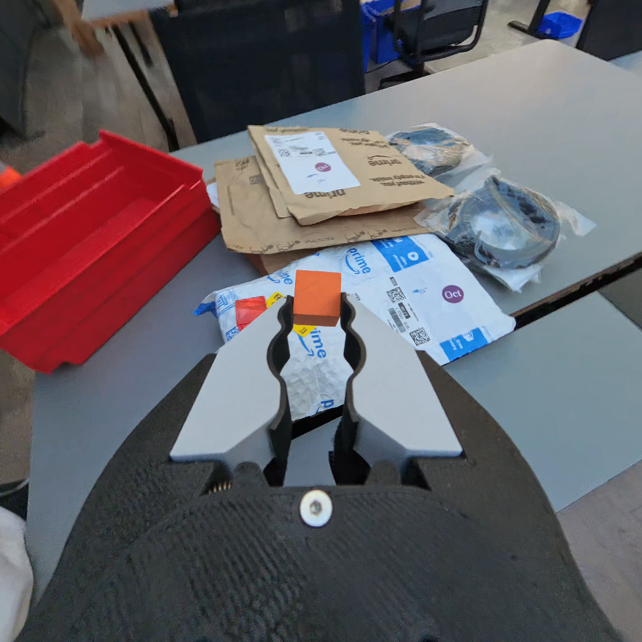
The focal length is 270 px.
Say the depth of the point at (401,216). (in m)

About 0.387 metres from the camera.

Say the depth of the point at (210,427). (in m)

About 0.069 metres from the camera.

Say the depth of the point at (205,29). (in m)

About 0.558 metres from the camera.

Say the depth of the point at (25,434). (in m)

About 1.151 metres from the camera.

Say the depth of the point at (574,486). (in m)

About 0.257 metres from the camera.

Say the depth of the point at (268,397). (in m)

About 0.078 metres from the camera.

